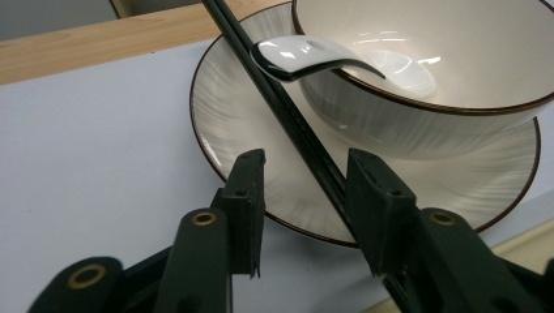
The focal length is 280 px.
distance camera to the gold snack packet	not in the image
white ceramic spoon position in the image	column 307, row 55
range to the point at column 156, row 209	14.7 cm
camera range to the chopsticks at pixel column 288, row 118	12.5 cm
plate pixel	column 242, row 123
